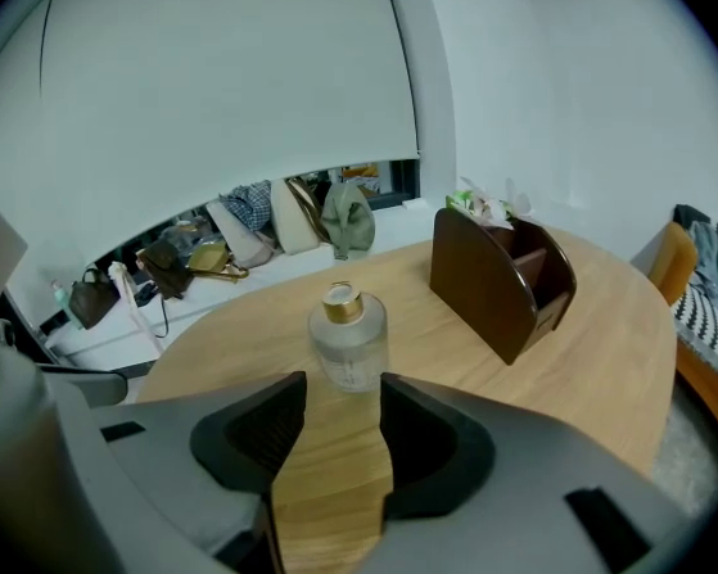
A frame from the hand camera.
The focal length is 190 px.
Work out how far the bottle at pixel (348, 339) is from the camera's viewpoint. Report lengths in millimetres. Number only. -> 137
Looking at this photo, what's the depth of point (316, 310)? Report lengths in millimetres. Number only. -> 164
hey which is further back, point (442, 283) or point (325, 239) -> point (325, 239)
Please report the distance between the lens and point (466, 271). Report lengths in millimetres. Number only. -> 200
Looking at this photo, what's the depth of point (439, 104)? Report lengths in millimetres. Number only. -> 552
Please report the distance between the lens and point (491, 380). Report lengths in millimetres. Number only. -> 164
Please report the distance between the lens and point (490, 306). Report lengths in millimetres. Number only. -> 180
